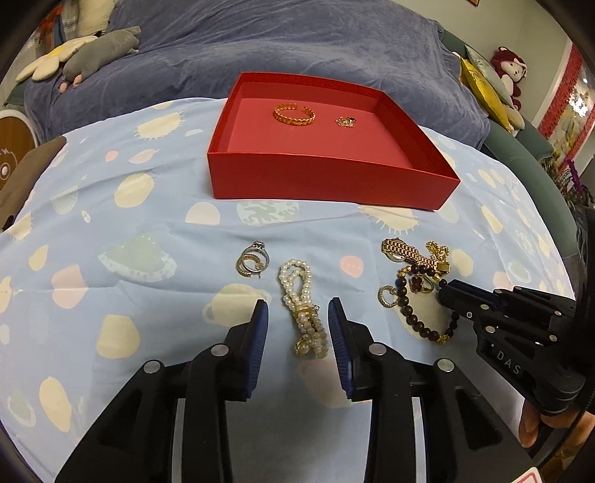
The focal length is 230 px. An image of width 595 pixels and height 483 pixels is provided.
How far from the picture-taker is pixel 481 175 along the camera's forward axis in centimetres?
33.2

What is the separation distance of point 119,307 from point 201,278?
2.65 inches

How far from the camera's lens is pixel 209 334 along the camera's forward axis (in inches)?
5.05

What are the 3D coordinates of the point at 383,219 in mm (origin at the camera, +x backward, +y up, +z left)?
(-204, 28, -79)

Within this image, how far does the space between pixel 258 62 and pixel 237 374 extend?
809 mm

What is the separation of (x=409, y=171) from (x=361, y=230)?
0.070 m

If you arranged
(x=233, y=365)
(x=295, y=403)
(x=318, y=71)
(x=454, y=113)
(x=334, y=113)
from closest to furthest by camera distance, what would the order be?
(x=233, y=365) < (x=295, y=403) < (x=334, y=113) < (x=318, y=71) < (x=454, y=113)

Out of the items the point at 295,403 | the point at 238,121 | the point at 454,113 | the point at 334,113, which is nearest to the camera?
the point at 295,403

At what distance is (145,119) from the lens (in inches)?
9.58

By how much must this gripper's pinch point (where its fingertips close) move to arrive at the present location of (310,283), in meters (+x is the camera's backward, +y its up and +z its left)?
(-0.028, 0.011, -0.008)

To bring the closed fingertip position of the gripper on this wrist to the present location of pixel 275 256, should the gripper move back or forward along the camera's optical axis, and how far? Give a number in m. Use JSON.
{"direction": "forward", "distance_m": 0.036}

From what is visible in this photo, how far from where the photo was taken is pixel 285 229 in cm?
18.0

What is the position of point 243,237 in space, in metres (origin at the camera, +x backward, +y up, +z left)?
(-0.169, 0.009, 0.042)

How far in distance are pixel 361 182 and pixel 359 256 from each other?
6.3 centimetres

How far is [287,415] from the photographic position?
110mm

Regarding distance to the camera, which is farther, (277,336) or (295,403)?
(277,336)

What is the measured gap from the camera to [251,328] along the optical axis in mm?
92

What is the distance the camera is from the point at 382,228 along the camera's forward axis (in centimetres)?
19.9

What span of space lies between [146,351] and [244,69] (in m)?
0.780

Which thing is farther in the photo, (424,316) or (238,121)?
(238,121)

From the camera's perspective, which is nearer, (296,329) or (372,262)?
(296,329)

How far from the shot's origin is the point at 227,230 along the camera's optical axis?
0.171 metres

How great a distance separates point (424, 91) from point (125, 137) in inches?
39.65

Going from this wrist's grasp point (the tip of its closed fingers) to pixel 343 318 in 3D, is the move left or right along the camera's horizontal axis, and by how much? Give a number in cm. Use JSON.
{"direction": "right", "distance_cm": 2.0}

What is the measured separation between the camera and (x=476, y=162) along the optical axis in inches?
14.27

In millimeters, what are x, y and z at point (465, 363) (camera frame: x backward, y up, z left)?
(-140, -97, -142)

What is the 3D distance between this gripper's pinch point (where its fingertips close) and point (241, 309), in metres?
0.038
